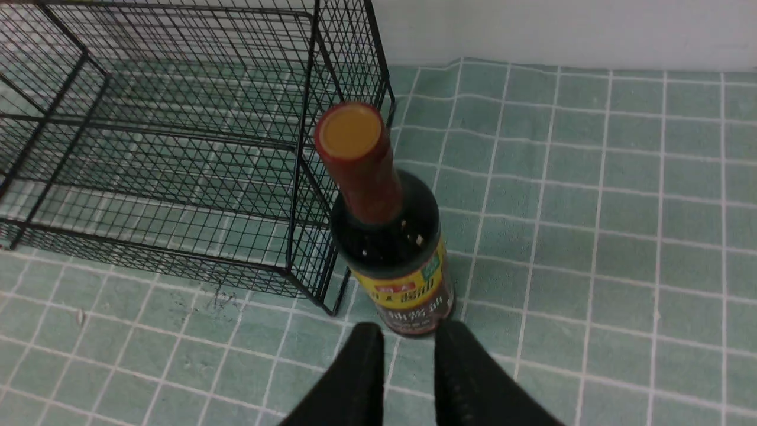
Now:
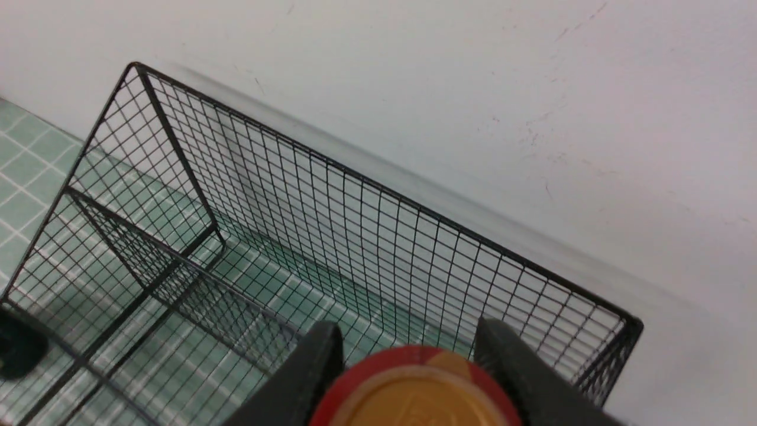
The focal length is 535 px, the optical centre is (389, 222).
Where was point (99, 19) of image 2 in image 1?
out of view
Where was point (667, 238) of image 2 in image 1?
out of view
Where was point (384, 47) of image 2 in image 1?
out of view
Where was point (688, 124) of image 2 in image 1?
out of view
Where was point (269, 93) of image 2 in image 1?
out of view
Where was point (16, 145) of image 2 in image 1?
out of view
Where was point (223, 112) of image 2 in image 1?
out of view
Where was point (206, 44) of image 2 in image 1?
out of view
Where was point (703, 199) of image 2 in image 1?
out of view
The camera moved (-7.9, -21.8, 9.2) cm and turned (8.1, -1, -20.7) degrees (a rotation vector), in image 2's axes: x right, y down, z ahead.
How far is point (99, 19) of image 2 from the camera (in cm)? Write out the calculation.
Match in image 1: out of view, so can't triangulate
Depth by eye ≈ 44.2 cm
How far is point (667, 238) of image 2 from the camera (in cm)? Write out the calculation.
Match in image 1: out of view, so can't triangulate
Depth by eye ≈ 29.1 cm
